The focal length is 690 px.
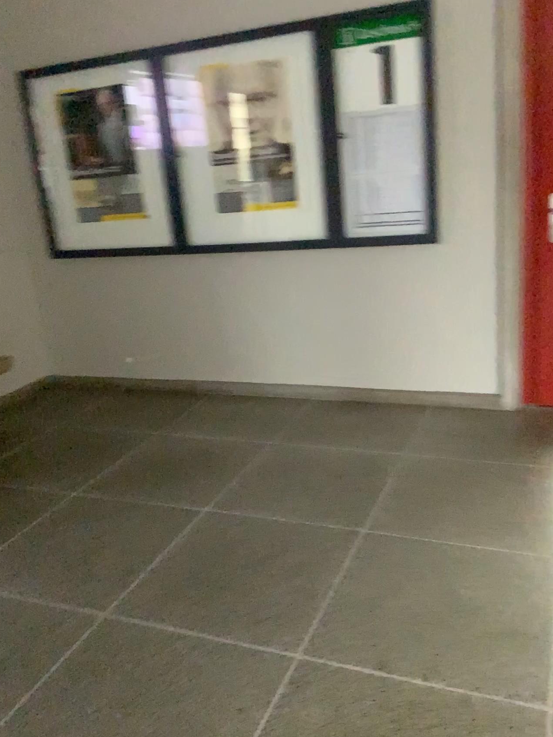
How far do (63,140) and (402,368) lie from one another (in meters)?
2.44

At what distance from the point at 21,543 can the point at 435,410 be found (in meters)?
2.13

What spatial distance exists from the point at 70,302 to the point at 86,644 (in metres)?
2.82

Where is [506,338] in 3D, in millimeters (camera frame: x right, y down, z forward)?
(1184, -153, 3558)

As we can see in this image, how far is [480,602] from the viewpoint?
2.15 m

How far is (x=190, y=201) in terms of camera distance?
3.98 m

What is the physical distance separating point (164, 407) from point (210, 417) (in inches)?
14.2

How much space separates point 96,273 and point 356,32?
7.02 feet

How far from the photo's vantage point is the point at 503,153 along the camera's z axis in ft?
10.8

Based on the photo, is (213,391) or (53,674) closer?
(53,674)

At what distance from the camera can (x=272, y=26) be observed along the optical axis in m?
3.51

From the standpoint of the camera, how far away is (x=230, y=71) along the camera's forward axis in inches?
145

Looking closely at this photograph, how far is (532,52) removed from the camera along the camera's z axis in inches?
123

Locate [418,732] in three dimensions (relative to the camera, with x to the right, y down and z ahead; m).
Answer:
(0.35, 0.89, 1.71)

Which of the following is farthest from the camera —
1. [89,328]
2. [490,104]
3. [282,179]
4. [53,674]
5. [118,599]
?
[89,328]

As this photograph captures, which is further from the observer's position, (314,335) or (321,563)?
(314,335)

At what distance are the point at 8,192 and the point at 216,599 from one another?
122 inches

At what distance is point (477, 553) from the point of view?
2.39m

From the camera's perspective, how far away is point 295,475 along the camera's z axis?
10.2ft

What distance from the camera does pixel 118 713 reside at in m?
1.87

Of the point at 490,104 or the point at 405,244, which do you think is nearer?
the point at 490,104

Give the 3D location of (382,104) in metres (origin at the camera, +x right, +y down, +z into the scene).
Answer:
(0.53, -1.31, 3.40)

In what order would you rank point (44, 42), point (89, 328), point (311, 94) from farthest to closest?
point (89, 328), point (44, 42), point (311, 94)
